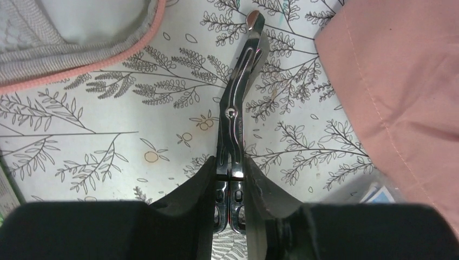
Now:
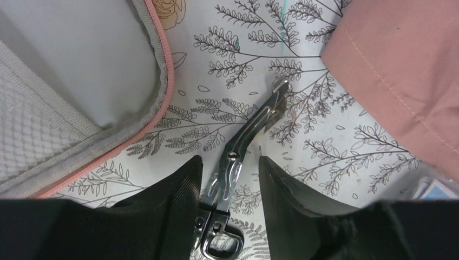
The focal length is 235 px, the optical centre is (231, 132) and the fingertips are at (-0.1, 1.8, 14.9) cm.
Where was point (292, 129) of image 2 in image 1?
[269, 107]
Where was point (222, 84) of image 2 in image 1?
[212, 40]
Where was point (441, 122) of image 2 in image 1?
[401, 133]
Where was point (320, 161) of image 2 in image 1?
[287, 146]
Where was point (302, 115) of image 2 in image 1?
[282, 95]
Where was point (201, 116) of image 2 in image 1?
[180, 67]
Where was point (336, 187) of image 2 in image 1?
[296, 177]
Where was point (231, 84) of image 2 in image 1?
[221, 42]
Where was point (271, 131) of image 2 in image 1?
[248, 104]
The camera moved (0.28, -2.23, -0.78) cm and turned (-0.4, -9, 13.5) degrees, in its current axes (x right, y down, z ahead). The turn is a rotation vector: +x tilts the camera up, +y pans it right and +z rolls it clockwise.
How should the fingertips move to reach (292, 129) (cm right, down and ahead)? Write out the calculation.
In image 1: (269, 107)
Lens distortion: small
Corrected for the turn = (269, 107) rotated by (0.4, 9, -13.5) degrees = (300, 91)
Parallax in y = 91 − 129 = -38 px
Pixels from centre = 91 − 132 = -41 px
Depth = (focal length × move down − pixels from centre × move ahead) ÷ parallax = (235 × (-2.23) − (-41) × (-0.78)) ÷ (-38) = (-524.05 − 31.98) ÷ (-38) = -556.03 ÷ (-38) = 14.6 cm
Right of the camera = (x − centre x) × depth ÷ focal length = (292 − 231) × 14.6 ÷ 235 = 3.8 cm
Down from the camera = (y − centre y) × depth ÷ focal length = (129 − 132) × 14.6 ÷ 235 = -0.2 cm
Offset = (right, down, depth) − fingertips = (3.8, -0.2, 14.6) − (-0.1, 1.8, 14.9) = (3.9, -2.0, -0.3) cm
Between the fingers? maybe
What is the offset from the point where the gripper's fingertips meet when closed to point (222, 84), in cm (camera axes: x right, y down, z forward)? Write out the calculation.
In image 1: (212, 40)
Lens distortion: small
Corrected for the turn = (212, 40) rotated by (0.4, 9, -13.5) degrees = (228, 41)
Parallax in y = 41 − 84 = -43 px
Pixels from centre = 41 − 132 = -91 px
Depth = (focal length × move down − pixels from centre × move ahead) ÷ parallax = (235 × (-2.23) − (-91) × (-0.78)) ÷ (-43) = (-524.05 − 70.98) ÷ (-43) = -595.03 ÷ (-43) = 13.8 cm
Right of the camera = (x − centre x) × depth ÷ focal length = (222 − 231) × 13.8 ÷ 235 = -0.5 cm
Down from the camera = (y − centre y) × depth ÷ focal length = (84 − 132) × 13.8 ÷ 235 = -2.8 cm
Offset = (right, down, depth) − fingertips = (-0.5, -2.8, 13.8) − (-0.1, 1.8, 14.9) = (-0.4, -4.6, -1.1) cm
Between the fingers? no
